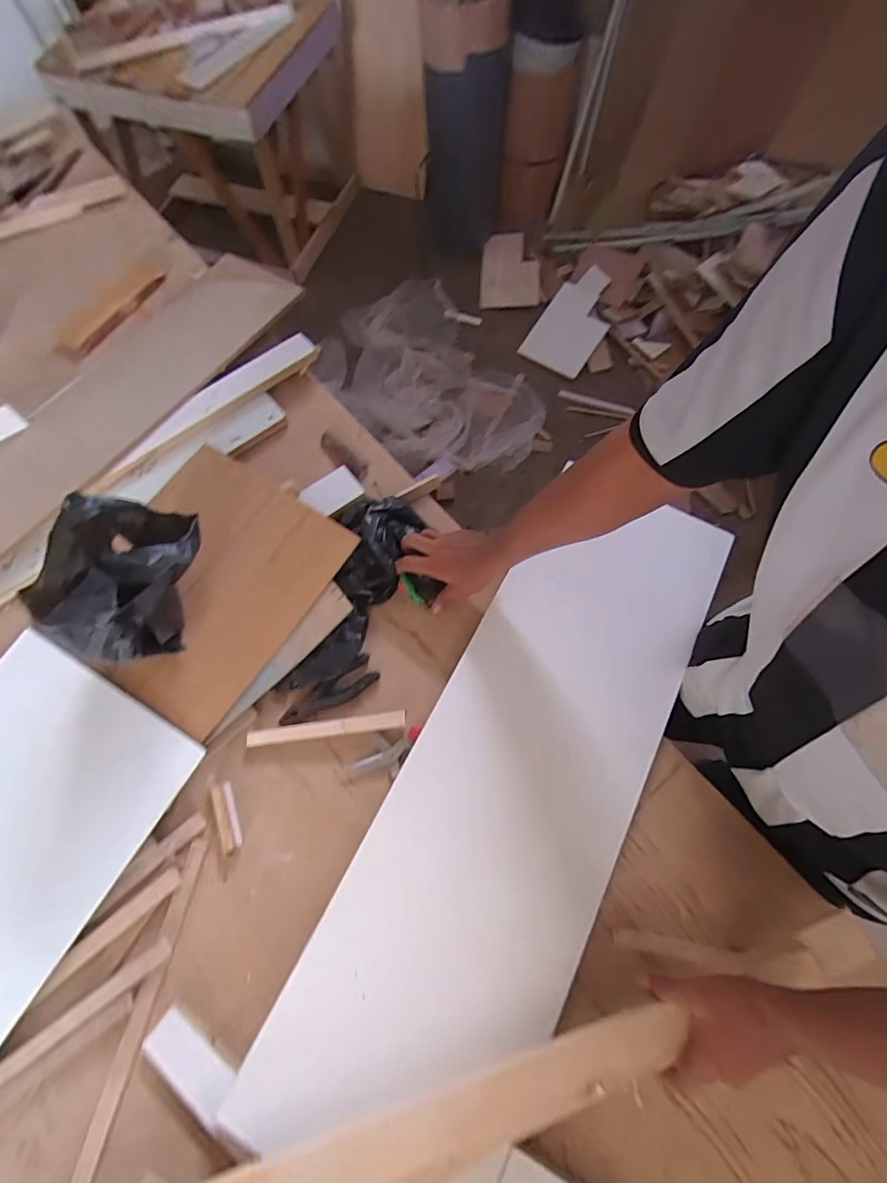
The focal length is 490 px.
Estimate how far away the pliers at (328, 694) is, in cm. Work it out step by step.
Opposite edges: (281, 726), (370, 670)
True size across the line of sight ≈ 14.6 cm
Size in the image = √((370 − 281)² + (726 − 670)²) = 105 px
Distance = focal length × true size / size in the image = 490 × 14.6 / 105 = 68.1 cm
